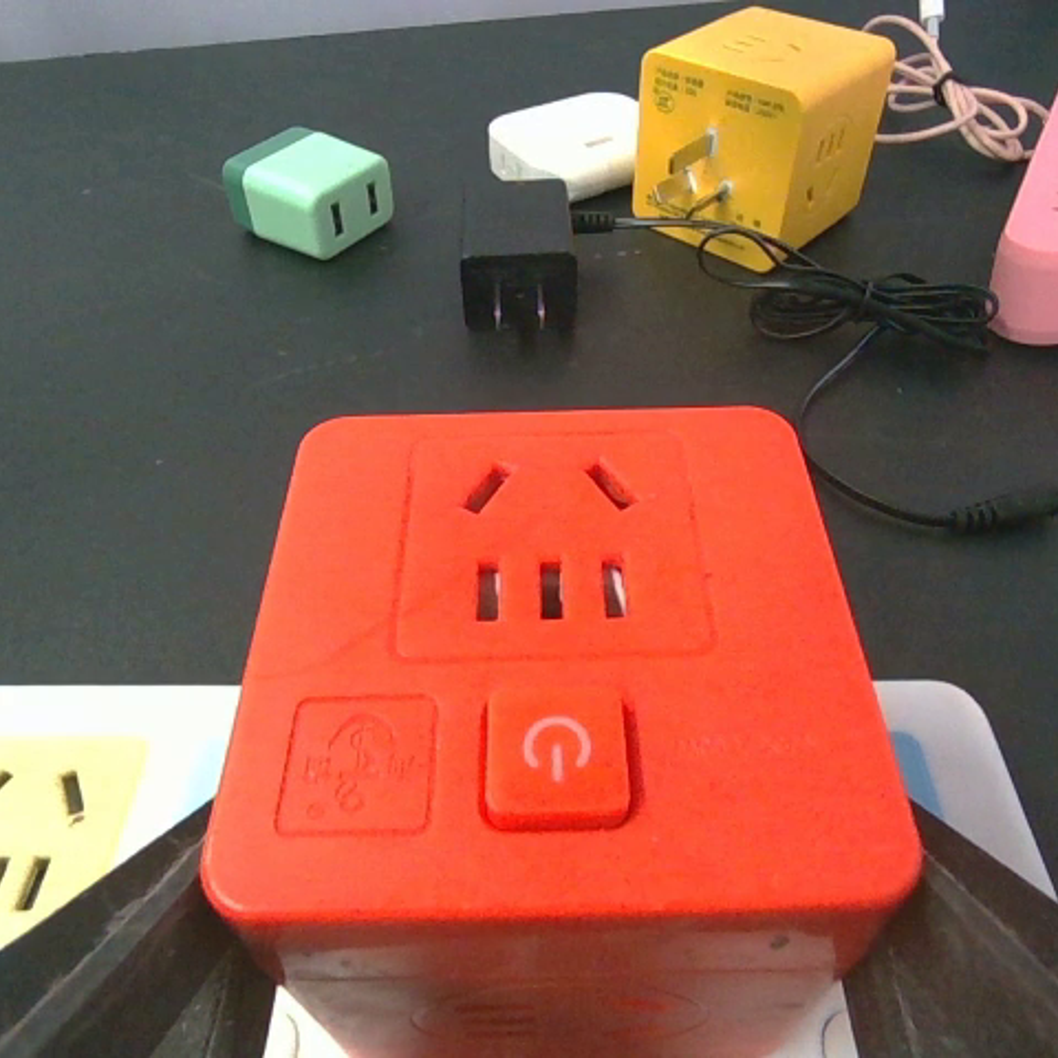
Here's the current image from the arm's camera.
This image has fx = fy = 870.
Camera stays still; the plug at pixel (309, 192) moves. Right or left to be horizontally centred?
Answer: right
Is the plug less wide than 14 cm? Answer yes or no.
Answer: yes
